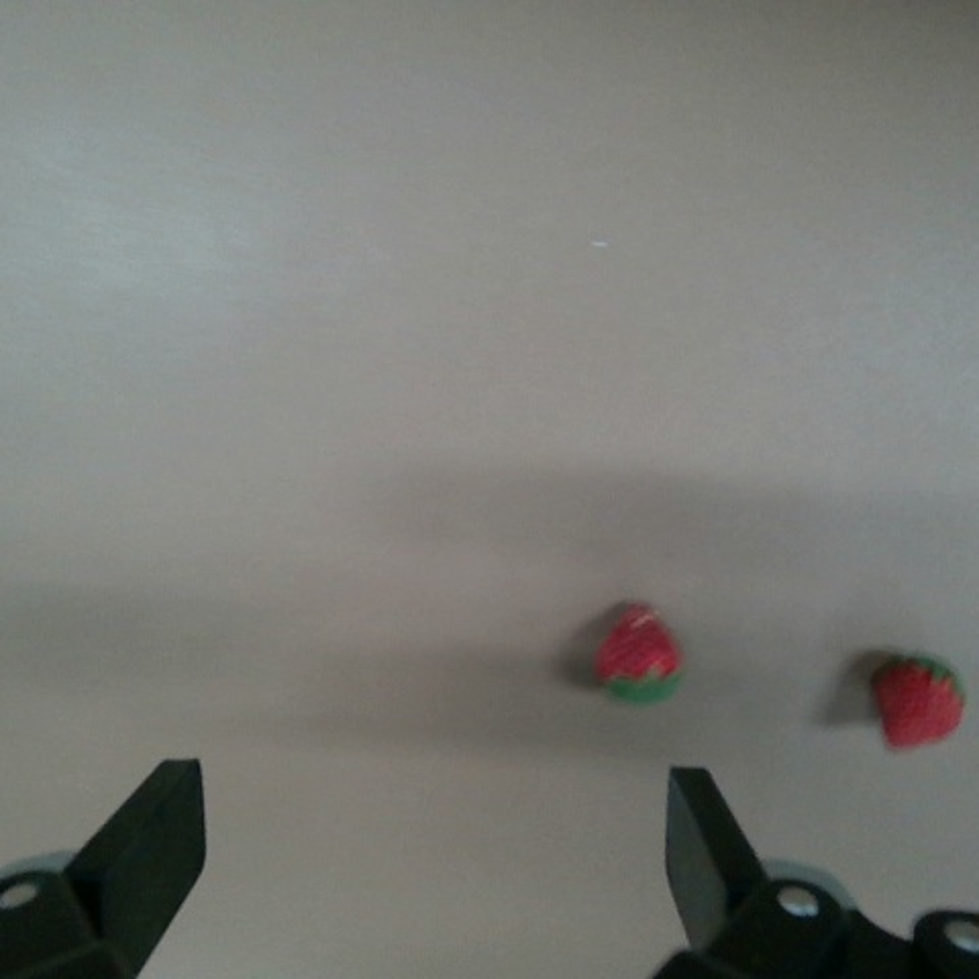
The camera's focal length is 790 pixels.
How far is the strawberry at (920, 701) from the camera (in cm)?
29.0
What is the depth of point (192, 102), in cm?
27.3
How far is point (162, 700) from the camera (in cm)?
30.7
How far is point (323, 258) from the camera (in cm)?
28.3
